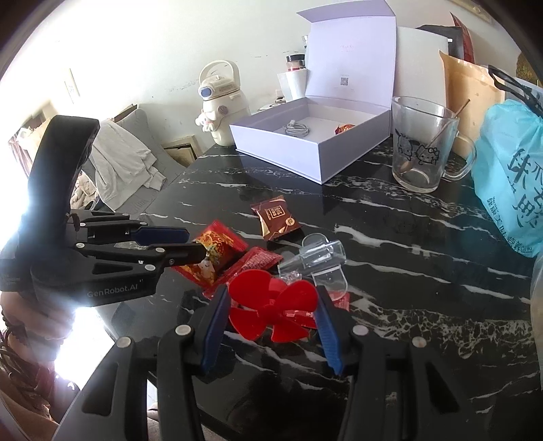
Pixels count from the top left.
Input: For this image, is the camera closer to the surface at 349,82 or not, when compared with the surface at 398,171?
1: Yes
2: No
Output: 2
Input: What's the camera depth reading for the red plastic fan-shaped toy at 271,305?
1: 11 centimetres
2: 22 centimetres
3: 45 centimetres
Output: 1
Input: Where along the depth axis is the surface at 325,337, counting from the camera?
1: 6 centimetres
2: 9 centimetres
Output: 2
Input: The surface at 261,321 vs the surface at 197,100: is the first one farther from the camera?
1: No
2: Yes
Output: 1
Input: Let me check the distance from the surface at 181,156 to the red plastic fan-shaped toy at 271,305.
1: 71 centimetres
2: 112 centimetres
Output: 2
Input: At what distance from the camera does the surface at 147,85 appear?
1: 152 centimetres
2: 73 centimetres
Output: 2
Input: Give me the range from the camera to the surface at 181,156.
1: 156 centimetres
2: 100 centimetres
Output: 2
